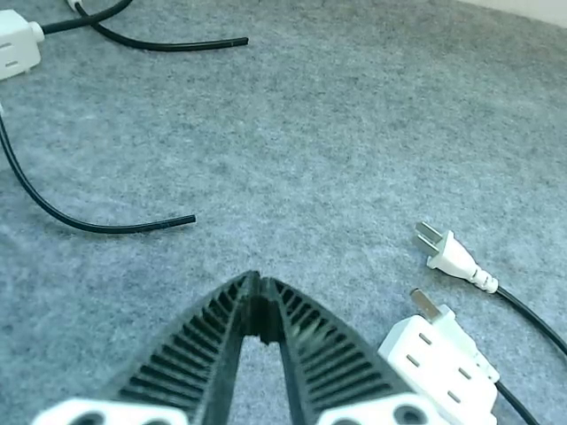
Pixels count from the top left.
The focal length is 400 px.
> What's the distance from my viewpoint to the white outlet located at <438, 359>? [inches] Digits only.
7.1
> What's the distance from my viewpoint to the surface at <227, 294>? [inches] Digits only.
4.6
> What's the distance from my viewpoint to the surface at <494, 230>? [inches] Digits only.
10.0
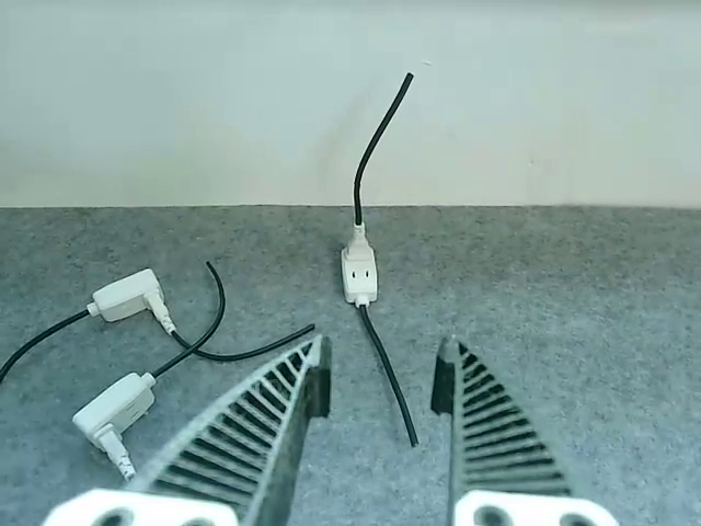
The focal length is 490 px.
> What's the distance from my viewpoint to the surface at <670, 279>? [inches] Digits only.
19.4
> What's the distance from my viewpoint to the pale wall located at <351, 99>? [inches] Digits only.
17.6
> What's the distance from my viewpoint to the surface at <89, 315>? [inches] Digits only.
17.2
